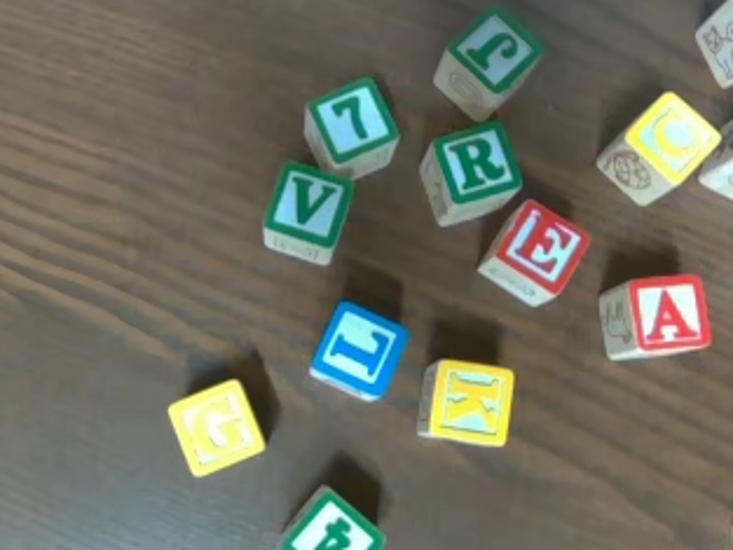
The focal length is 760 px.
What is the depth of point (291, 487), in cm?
32.1
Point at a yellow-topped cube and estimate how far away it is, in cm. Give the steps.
Position in the image: (652, 157)
Edge pixels: (632, 124), (685, 177)
Size in pixels = √((685 − 632)² + (177 − 124)²) = 75 px
True size ≈ 3.0 cm
Distance = focal length × true size / size in pixels = 760 × 3.0 / 75 = 30.4 cm
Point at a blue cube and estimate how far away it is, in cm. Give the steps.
Position in the image: (361, 352)
Edge pixels: (344, 389), (376, 316)
Size in pixels = √((376 − 344)² + (389 − 316)²) = 80 px
True size ≈ 3.1 cm
Distance = focal length × true size / size in pixels = 760 × 3.1 / 80 = 29.4 cm
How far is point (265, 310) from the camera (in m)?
0.331
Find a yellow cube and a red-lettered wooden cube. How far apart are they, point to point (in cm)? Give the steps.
Yellow cube: at (214, 424), depth ≈ 29.5 cm
Red-lettered wooden cube: at (537, 249), depth ≈ 30.2 cm
Offset in the image plane ≈ 14.5 cm
Depth offset = 30.2 − 29.5 = 0.7 cm
Distance = √(offset in the image plane² + depth offset²) = √(14.5² + 0.7²) = 14.5 cm
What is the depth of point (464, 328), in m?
0.328
